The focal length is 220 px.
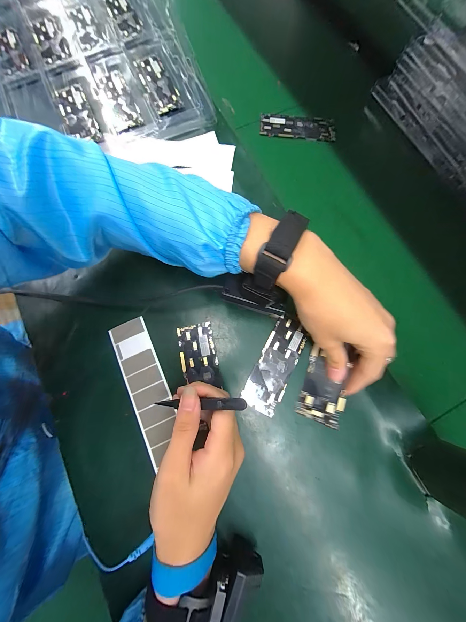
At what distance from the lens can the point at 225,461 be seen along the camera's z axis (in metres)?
0.178

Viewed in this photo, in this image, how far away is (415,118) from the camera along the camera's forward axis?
13.66 inches

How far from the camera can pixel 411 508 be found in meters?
0.237

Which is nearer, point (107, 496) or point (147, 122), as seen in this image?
point (107, 496)

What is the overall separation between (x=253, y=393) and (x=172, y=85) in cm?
48.2

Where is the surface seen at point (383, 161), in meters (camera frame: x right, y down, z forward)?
(0.291, -0.289, 0.419)

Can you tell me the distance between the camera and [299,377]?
0.871ft

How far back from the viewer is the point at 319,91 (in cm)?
53.9

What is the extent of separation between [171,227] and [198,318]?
129 millimetres

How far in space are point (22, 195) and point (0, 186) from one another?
13mm

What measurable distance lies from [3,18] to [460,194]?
838mm

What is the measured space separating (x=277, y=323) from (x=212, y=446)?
15.6cm

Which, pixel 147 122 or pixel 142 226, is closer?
pixel 142 226

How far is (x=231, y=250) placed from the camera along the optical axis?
0.185m

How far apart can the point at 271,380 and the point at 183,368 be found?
110 millimetres

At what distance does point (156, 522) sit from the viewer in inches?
6.76

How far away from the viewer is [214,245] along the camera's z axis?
18.2cm

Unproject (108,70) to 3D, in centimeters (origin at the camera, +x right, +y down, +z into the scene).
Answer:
(-20.7, -40.0, 36.1)

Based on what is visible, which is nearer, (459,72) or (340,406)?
(340,406)

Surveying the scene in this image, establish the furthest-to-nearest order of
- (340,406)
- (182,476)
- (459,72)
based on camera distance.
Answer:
(459,72)
(340,406)
(182,476)

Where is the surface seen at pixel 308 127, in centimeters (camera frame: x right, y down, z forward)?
(12.5, -30.5, 35.9)

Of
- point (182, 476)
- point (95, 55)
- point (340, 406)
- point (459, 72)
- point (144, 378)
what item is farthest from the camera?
point (95, 55)

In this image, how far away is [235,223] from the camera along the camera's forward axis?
180 mm
